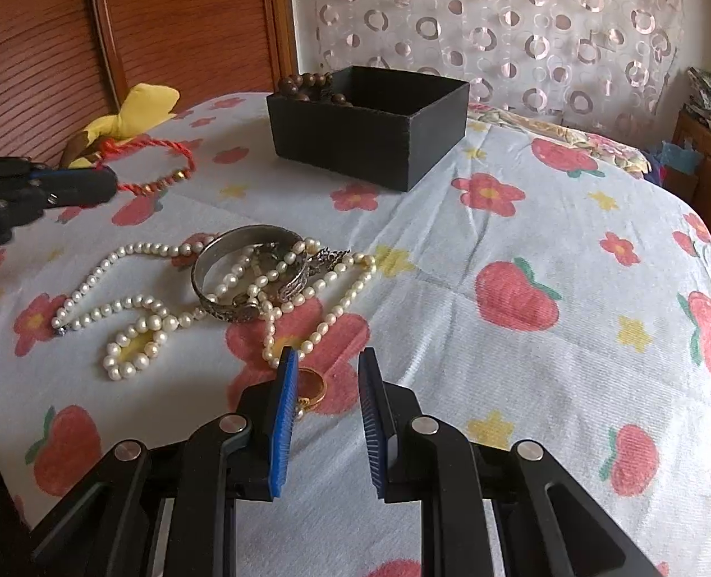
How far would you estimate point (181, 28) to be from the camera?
0.720 metres

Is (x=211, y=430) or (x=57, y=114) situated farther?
(x=57, y=114)

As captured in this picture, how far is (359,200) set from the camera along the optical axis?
229mm

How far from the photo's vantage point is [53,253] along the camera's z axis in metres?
0.204

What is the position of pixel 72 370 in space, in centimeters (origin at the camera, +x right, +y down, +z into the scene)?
(-15.0, 4.7, 13.5)

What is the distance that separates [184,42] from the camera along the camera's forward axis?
758mm

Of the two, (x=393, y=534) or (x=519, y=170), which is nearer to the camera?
(x=393, y=534)

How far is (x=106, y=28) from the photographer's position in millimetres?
501

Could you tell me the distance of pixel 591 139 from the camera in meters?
0.981

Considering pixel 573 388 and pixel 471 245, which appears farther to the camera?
pixel 471 245

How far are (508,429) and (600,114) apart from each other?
216.2cm

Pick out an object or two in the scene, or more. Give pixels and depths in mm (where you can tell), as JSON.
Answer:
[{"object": "gold ring", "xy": [315, 384]}, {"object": "bed", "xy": [527, 209], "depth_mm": 221}, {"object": "pearl necklace", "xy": [150, 323]}]

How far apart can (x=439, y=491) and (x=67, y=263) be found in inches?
10.92

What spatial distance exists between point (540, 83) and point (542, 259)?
6.517ft

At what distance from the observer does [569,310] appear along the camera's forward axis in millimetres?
159

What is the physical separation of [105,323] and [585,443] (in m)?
0.247

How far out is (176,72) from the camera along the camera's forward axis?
0.787 meters

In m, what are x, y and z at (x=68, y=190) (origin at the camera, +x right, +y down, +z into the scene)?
(-0.146, -0.049, 0.126)
